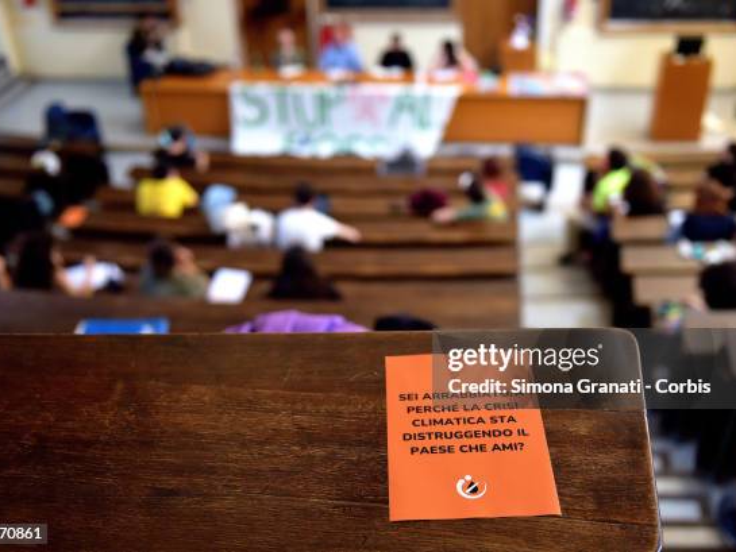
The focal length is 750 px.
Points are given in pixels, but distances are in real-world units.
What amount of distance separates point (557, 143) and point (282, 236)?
388cm

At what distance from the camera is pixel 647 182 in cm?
497

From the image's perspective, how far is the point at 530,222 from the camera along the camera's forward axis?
6.68 metres

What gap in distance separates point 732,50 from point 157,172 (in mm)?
7044

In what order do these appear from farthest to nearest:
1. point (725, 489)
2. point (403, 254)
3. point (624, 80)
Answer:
point (624, 80) > point (403, 254) > point (725, 489)

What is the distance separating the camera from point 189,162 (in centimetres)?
616

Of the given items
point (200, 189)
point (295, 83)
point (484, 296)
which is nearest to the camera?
point (484, 296)

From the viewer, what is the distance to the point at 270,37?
31.2 ft

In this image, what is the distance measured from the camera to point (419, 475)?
855 mm

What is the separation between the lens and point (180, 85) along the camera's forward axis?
307 inches

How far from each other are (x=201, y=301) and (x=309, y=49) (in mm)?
6892

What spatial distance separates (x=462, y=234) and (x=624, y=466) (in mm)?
4001

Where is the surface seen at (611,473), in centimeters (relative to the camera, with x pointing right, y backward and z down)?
(27, -83, 22)

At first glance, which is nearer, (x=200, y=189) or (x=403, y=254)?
(x=403, y=254)

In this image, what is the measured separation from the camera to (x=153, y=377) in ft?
3.15

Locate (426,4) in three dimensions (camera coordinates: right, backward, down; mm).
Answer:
(703, -9151, -3287)

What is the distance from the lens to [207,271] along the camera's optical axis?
4.48 meters

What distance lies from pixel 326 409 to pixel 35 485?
1.13 ft

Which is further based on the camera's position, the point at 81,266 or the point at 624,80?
the point at 624,80

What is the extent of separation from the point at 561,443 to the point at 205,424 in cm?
42

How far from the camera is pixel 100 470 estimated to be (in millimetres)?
867

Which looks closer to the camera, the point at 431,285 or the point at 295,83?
the point at 431,285

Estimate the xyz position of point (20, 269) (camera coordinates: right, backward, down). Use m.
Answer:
(-1.90, -4.10, -0.04)
